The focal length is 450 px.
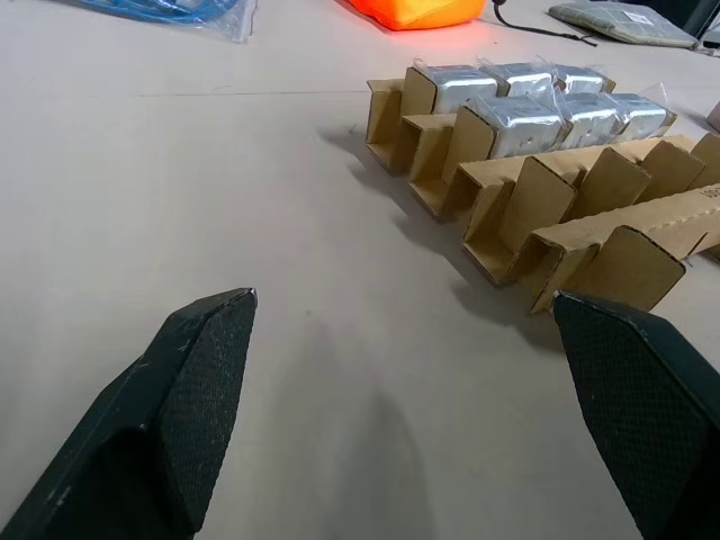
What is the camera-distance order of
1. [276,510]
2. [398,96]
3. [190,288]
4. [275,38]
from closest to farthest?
[276,510]
[190,288]
[398,96]
[275,38]

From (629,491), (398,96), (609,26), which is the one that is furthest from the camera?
(609,26)

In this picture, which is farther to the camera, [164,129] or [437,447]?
[164,129]

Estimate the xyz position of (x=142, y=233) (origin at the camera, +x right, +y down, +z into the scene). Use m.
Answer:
(-0.079, -0.014, 0.161)

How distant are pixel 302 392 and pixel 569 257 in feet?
0.324

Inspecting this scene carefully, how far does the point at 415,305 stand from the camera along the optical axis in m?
0.163

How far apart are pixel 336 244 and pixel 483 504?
106mm

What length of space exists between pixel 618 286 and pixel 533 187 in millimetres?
48

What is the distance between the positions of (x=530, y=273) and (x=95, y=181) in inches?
7.01

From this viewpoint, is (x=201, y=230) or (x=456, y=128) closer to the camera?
(x=201, y=230)

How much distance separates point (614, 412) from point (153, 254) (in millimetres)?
143

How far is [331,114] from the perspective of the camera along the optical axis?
0.863ft

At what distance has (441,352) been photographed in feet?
0.488

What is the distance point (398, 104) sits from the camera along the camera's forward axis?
0.774ft

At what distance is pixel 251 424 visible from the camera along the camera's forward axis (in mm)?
117

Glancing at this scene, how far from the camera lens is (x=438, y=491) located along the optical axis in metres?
0.114

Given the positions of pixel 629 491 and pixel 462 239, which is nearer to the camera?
pixel 629 491

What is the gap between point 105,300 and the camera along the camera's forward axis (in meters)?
0.137

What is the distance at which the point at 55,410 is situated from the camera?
111 millimetres

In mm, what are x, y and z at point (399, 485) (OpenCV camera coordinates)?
(10, 55, 114)

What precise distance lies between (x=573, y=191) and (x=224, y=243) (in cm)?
12.9

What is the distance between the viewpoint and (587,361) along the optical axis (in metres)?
0.087

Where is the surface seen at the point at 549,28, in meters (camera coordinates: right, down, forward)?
(0.249, -0.321, 0.576)
